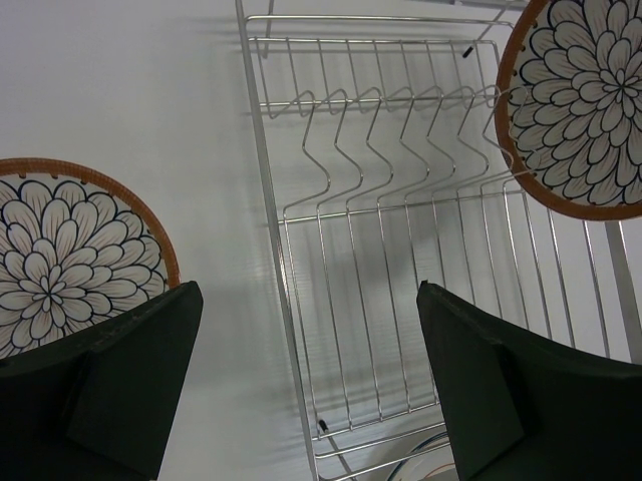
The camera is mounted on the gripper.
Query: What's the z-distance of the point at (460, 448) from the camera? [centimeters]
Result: 10.3 cm
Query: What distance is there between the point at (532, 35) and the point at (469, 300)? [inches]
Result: 10.0 in
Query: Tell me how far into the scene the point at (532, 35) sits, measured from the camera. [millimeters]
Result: 316 mm
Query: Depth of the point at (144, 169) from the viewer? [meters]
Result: 0.341 m
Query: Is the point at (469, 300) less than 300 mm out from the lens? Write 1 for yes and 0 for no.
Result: 0
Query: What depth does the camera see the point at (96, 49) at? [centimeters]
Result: 33.9 cm
